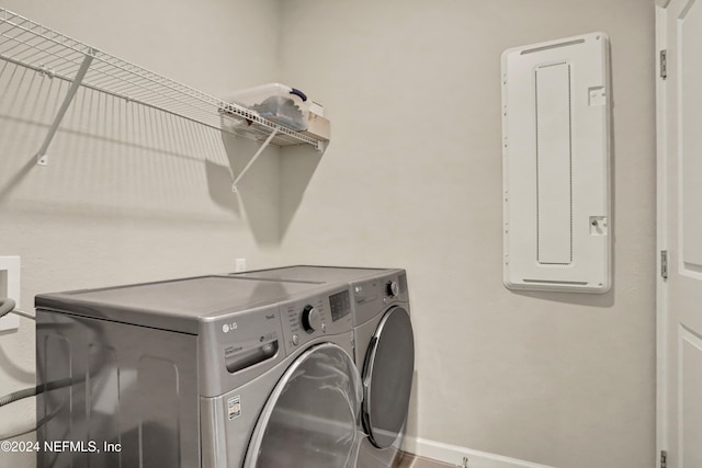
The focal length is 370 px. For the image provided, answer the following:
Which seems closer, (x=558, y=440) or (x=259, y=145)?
(x=558, y=440)

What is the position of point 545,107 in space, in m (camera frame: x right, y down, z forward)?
(0.87, -0.56, 1.65)

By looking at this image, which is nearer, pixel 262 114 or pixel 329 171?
pixel 262 114

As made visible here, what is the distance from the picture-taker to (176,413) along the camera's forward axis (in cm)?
77

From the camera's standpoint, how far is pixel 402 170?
6.52 feet

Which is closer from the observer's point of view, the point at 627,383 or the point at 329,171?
the point at 627,383

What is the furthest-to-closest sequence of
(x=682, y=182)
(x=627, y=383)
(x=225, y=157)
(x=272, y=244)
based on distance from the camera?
(x=272, y=244)
(x=225, y=157)
(x=627, y=383)
(x=682, y=182)

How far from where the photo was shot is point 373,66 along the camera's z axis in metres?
2.06

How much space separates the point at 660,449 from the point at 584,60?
1605 mm

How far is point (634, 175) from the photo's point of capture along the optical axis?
5.02ft

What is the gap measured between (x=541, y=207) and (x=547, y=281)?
33 cm

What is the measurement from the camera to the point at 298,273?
176 cm

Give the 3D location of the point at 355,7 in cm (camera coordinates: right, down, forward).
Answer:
(3, -129, 211)

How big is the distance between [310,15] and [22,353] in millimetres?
2143

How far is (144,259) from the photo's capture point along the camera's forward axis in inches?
57.9

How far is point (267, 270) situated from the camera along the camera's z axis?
1.91m

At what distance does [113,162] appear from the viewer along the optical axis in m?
1.37

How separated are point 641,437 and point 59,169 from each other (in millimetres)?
2403

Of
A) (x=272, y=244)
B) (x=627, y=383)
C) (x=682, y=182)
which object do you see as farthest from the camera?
(x=272, y=244)

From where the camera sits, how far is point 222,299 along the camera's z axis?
1012mm

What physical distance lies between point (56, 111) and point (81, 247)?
0.45 meters

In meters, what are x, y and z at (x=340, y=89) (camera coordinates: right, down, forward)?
(-0.06, -0.83, 2.14)

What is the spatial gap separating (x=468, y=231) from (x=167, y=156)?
1417mm
